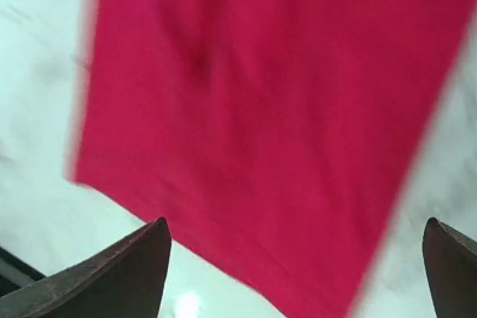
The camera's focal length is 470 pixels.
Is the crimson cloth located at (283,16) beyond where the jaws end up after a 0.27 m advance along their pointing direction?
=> Nope.
